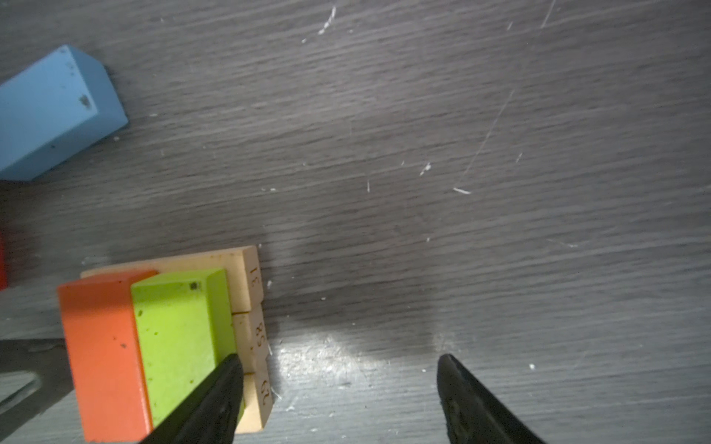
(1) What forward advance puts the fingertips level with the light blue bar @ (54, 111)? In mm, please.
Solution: 51
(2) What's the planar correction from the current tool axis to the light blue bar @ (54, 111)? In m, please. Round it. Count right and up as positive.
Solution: (-0.12, 0.08)
